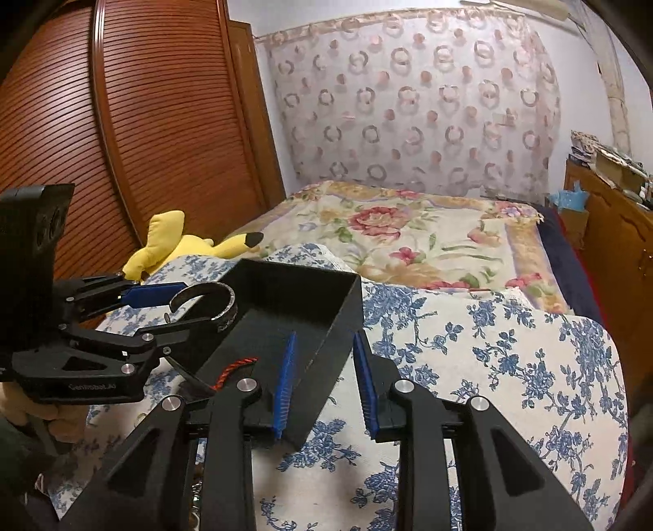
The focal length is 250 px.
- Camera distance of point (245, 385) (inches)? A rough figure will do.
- The camera is 3 in from point (245, 385).
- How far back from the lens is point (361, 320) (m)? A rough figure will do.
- Maybe 0.22 m.
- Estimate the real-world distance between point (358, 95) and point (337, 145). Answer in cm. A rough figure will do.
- Around 48 cm, point to point.
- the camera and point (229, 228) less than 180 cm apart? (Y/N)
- Y
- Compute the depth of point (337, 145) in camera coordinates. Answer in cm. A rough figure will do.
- Close to 191 cm.
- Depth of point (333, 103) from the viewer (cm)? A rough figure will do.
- Depth: 169 cm.
